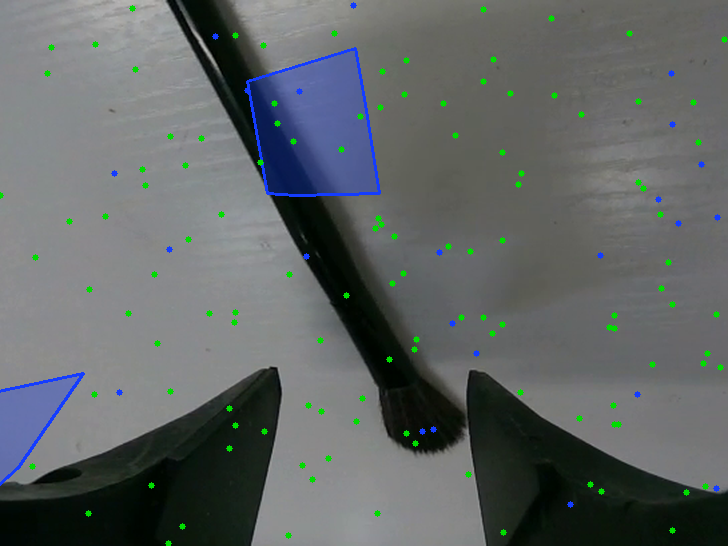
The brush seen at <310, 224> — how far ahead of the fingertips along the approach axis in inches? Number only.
1
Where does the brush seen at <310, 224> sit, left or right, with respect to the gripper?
left
